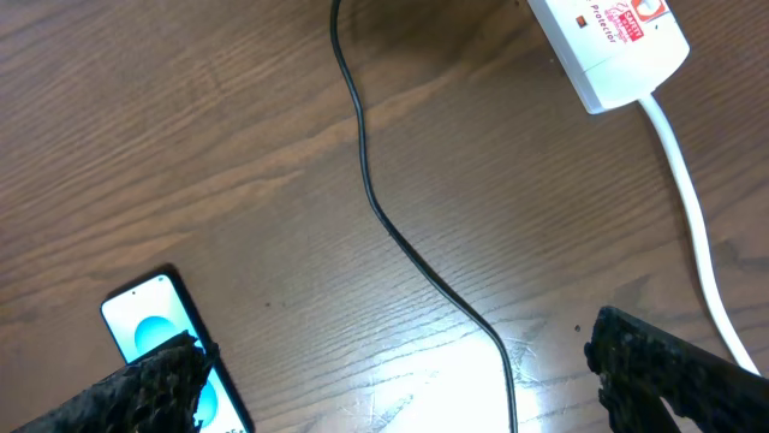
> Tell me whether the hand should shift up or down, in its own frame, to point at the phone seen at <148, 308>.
down
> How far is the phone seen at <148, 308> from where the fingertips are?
292 mm
